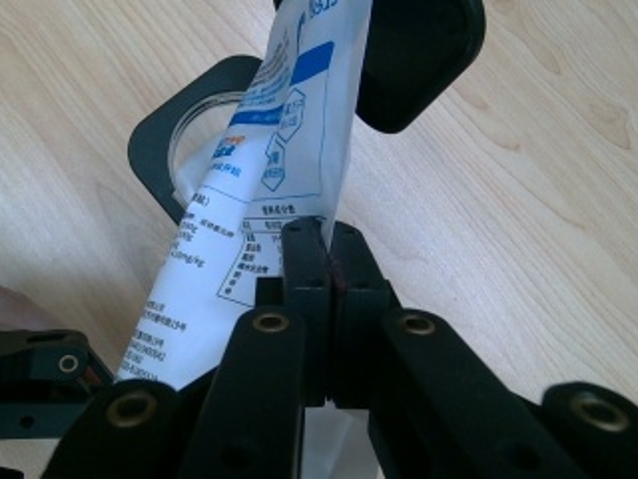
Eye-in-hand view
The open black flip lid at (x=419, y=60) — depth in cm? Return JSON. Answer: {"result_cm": 14.3}
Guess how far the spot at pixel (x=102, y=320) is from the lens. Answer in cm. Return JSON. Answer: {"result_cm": 23.6}
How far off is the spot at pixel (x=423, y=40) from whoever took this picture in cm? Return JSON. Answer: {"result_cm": 13.7}
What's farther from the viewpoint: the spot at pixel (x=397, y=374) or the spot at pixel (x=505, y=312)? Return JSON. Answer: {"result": "spot at pixel (x=505, y=312)"}
